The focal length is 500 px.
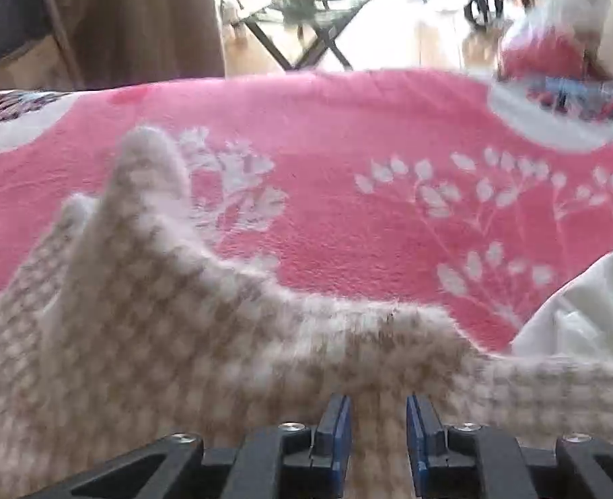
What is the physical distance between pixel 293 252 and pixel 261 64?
1.382m

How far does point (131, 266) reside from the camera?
181mm

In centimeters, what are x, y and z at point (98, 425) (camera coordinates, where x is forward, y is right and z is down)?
(17.8, -8.5, 6.7)

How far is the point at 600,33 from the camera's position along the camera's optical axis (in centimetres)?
119.7

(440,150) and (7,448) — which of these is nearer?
(7,448)

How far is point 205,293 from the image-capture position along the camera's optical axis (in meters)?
0.178

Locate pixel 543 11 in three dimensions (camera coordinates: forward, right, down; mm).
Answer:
(1285, 689, -749)

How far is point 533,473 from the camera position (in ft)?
0.246

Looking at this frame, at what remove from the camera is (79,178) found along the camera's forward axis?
35.6cm

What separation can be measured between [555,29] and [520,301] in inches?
53.28

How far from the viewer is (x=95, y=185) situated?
346mm

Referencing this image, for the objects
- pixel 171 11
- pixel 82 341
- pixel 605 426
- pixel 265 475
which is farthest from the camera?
pixel 171 11

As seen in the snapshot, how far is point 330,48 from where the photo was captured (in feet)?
3.919

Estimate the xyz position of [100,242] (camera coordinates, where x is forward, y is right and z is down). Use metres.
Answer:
(0.185, -0.081, -0.004)

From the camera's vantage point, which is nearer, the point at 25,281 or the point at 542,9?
the point at 25,281

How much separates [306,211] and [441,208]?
0.079 metres

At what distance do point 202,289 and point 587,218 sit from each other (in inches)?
8.75

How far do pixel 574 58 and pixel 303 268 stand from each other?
135.6cm

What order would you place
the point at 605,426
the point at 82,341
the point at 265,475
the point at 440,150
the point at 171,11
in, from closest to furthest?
the point at 265,475 < the point at 605,426 < the point at 82,341 < the point at 440,150 < the point at 171,11

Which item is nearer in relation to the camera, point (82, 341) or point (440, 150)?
point (82, 341)

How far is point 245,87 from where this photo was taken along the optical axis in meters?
0.417

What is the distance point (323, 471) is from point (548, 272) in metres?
0.200

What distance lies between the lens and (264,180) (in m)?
0.321
